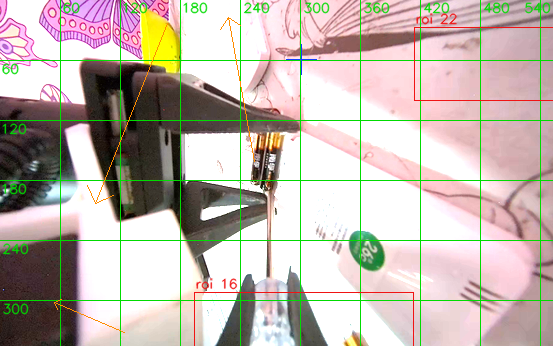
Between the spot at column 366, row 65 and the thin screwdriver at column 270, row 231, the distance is 93 millimetres.
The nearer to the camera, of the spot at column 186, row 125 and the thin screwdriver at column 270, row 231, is the spot at column 186, row 125.
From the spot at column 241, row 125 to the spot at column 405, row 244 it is 86 millimetres.
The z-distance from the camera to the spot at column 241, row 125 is 108 millimetres.
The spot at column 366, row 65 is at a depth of 97 millimetres.
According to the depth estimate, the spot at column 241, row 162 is 212 millimetres from the camera.
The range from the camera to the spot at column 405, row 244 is 75 millimetres.
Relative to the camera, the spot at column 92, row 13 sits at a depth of 383 millimetres.
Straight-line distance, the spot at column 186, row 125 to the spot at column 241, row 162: 118 millimetres.
